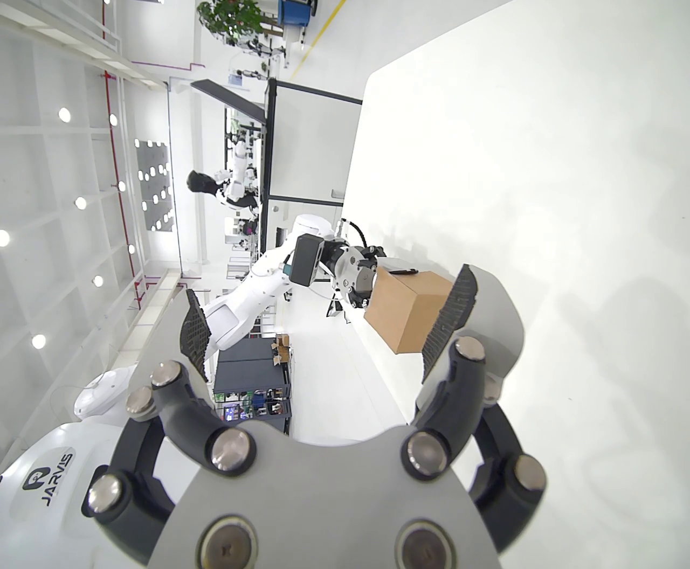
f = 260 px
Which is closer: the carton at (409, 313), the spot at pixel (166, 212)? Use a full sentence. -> Between the carton at (409, 313) and the spot at pixel (166, 212), the one that comes first in depth is the carton at (409, 313).
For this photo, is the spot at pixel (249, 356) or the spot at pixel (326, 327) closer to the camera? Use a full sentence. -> Looking at the spot at pixel (249, 356) and the spot at pixel (326, 327), the camera sits closer to the spot at pixel (326, 327).
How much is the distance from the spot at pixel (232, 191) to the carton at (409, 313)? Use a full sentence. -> A string stretched from the spot at pixel (232, 191) to the carton at (409, 313) would measure 195 centimetres.
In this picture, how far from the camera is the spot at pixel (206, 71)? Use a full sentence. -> The spot at pixel (206, 71) lies at roughly 545 centimetres from the camera.
